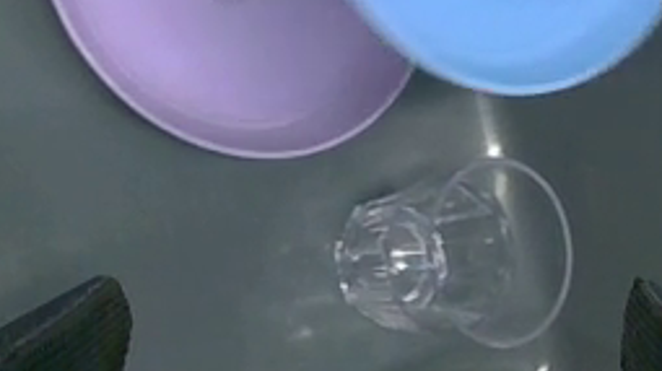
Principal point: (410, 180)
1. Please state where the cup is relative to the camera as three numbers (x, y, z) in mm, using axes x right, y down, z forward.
(30, 37, 550)
